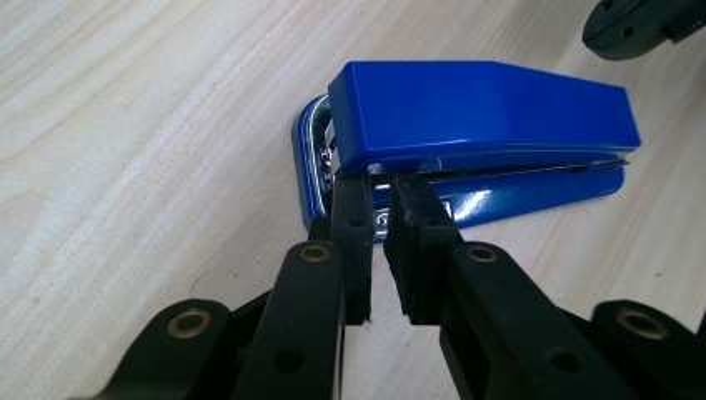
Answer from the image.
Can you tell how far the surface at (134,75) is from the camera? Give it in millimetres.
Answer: 131 mm
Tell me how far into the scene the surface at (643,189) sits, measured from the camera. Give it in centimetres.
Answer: 16.5 cm
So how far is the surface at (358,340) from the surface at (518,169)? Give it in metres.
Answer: 0.082 m
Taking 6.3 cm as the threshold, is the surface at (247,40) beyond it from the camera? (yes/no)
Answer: Yes
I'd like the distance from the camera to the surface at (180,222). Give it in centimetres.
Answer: 12.5 cm
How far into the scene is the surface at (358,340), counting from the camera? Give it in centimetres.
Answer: 12.9 cm
